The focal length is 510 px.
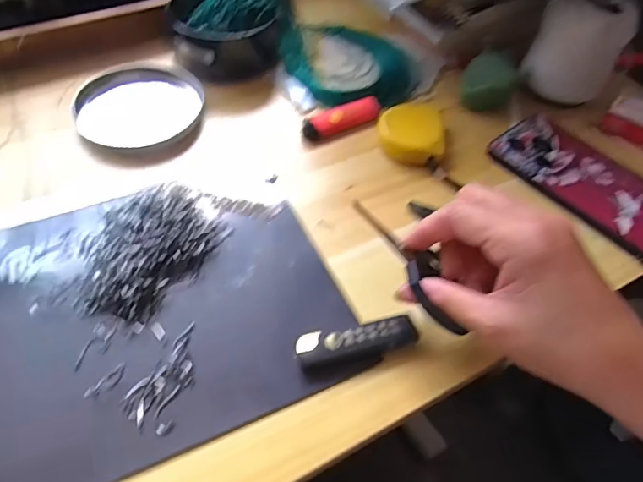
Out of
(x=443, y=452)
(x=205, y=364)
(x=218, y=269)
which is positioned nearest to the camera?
(x=205, y=364)

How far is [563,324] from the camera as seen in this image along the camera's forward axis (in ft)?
0.851

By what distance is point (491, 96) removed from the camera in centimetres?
47.1

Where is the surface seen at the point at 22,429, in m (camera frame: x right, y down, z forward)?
(-0.168, 0.106, 0.283)

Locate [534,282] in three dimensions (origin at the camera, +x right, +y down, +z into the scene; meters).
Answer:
(0.107, 0.020, 0.266)

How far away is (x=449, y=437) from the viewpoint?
109.6 cm

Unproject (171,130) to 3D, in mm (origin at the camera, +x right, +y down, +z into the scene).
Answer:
(-135, -99, 447)

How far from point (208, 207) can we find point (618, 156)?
0.378 metres

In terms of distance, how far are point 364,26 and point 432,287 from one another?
371 mm

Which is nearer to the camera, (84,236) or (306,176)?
(84,236)

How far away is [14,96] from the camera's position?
44.3 centimetres

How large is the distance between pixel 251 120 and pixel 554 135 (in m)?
0.271

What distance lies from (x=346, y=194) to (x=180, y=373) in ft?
0.619

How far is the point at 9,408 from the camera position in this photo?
0.289 meters

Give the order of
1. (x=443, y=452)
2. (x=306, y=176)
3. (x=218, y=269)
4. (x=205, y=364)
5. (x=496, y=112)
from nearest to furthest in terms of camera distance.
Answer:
(x=205, y=364) → (x=218, y=269) → (x=306, y=176) → (x=496, y=112) → (x=443, y=452)

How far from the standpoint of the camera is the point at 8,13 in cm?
48.8

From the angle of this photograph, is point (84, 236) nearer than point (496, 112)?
Yes

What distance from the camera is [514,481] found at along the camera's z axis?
1.075m

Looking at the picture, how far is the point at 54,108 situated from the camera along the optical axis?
43.6 centimetres

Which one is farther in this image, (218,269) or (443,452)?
(443,452)

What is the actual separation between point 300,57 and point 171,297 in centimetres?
29.6

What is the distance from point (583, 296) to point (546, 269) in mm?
21

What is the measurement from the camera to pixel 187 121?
0.455m
